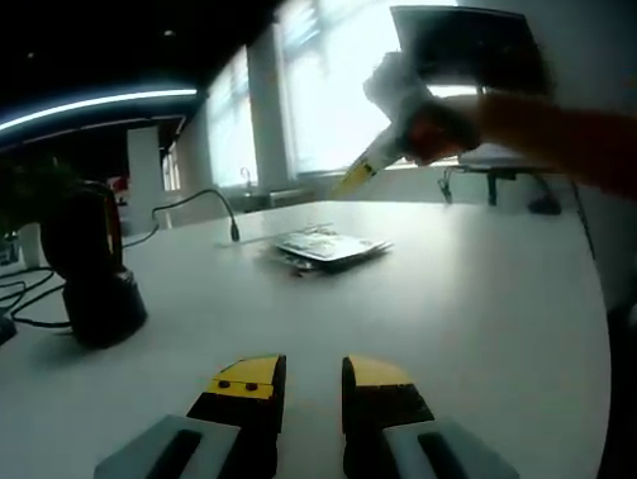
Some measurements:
### distance from the spot at pixel [343, 188] to the white table near [486, 314]?
About 0.259m

### Tell me how far into the scene the spot at pixel [288, 156] sits, measured from the camera.
About 2.395m

### What is the depth value of the white table near [486, 314]?
About 0.188m

### Measure the straight-line distance from the spot at pixel [138, 382] to the spot at pixel [318, 20].
About 2.489m

### Quick check: how far is the spot at pixel [288, 156] from the spot at pixel [394, 41]?
About 1.420m

### What's the extra depth of the spot at pixel [318, 20] beyond the spot at pixel [333, 275]?
About 1.347m

### Note to self: check how much farther the spot at pixel [138, 382] is from the camera than the spot at pixel [132, 430].
About 0.048m

